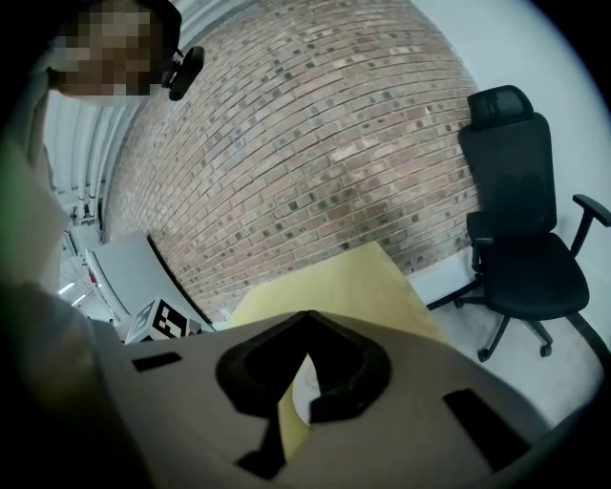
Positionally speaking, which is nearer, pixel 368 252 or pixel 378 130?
pixel 368 252

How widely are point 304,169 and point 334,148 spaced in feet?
0.549

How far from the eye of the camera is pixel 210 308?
112.4 centimetres

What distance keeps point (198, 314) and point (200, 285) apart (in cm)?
44.6

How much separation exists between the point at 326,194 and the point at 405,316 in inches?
22.50

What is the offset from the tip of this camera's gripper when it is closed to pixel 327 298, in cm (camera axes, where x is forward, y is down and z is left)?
(25.2, 10.3, -5.6)

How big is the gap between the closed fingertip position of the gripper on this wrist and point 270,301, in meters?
0.428

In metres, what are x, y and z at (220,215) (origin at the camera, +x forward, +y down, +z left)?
(0.761, -0.140, 0.525)

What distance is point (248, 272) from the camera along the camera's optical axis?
0.885 m

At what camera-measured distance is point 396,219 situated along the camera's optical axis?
2.112 ft

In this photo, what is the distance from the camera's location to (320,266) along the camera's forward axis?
0.541m

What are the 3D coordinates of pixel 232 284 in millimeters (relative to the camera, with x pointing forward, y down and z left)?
(948, 329, 559)

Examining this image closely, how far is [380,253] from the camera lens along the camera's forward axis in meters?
0.420

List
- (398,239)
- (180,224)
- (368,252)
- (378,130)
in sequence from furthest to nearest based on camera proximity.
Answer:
(180,224) → (398,239) → (378,130) → (368,252)

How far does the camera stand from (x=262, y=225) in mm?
753

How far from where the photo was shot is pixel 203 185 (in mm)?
705

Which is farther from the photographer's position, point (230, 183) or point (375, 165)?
point (230, 183)

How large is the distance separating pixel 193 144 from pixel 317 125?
0.723 metres

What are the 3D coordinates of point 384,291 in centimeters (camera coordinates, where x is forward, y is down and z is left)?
(28.5, 11.6, -16.5)

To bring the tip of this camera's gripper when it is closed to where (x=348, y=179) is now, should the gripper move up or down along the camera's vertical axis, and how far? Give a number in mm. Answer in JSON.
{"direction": "up", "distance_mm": 327}

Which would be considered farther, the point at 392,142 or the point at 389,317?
the point at 392,142

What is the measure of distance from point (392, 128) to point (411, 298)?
0.692m

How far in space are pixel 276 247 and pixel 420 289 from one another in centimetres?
91.3

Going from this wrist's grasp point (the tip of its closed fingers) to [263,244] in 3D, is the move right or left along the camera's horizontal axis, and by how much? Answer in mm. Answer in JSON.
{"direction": "left", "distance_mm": 250}

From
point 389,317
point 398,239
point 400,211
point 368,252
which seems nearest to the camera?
point 389,317

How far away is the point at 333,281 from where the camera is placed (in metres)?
0.417

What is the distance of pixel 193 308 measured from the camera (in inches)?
44.80
